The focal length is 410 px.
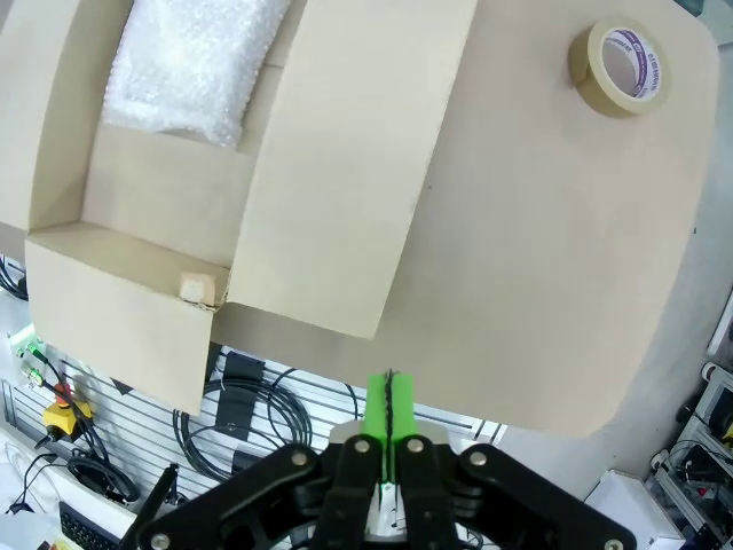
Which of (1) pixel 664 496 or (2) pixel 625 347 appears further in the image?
(1) pixel 664 496

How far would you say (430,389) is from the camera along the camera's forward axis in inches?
17.89

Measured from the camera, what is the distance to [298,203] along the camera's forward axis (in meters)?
0.312

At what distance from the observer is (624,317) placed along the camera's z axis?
16.86 inches

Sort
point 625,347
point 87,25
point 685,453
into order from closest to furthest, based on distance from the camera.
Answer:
point 87,25 < point 625,347 < point 685,453

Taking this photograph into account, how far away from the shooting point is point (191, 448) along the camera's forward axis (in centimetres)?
62.5

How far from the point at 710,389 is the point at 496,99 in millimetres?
1979

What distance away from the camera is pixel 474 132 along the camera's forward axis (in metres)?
0.384

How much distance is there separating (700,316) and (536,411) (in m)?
1.575

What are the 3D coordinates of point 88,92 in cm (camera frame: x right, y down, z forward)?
(-31.1, -21.7, 34.4)

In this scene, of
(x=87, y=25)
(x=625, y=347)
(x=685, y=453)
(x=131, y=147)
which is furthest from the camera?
(x=685, y=453)

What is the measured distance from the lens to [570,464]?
1581mm

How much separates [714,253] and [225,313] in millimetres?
1881

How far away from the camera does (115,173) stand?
39.7cm

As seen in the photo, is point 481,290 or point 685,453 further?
point 685,453

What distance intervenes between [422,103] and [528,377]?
32.8 centimetres

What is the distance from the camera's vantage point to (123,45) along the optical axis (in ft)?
0.982

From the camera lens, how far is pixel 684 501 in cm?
130.0

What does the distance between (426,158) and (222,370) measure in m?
0.464

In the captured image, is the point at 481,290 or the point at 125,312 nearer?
the point at 125,312

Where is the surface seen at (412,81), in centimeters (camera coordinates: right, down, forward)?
(3.6, -15.9, 29.0)

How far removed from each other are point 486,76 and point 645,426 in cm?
188.6

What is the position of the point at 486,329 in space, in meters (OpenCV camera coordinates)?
(0.131, 0.047, 0.435)
